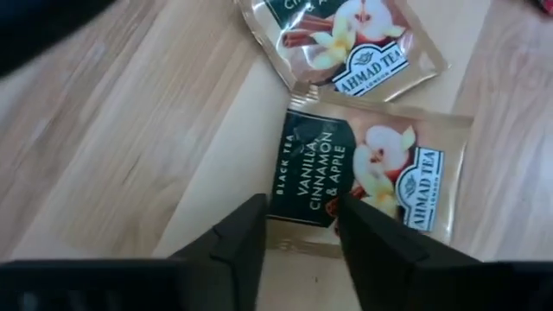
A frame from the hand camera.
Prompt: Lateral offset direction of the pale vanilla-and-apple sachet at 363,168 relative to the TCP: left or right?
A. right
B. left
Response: A

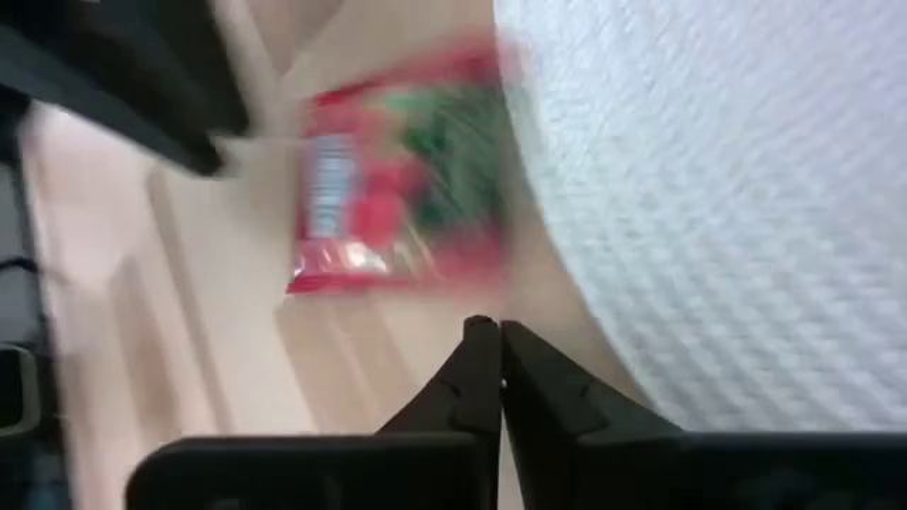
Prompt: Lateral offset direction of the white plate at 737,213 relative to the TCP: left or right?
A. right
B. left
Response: A

